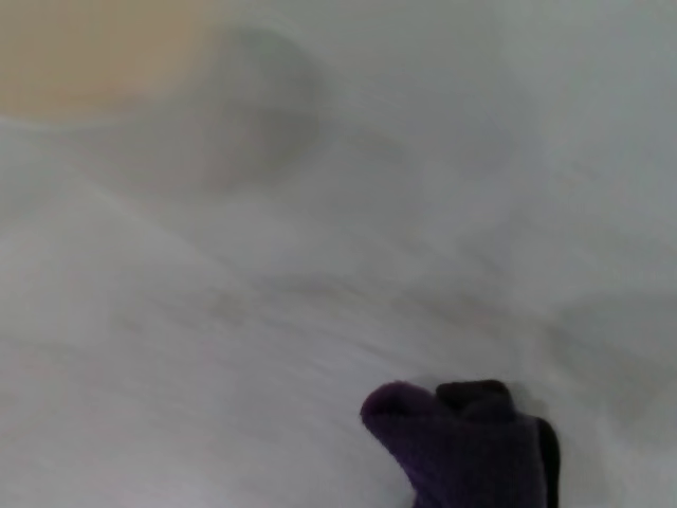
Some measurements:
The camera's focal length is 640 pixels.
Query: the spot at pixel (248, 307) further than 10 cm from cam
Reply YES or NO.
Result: YES
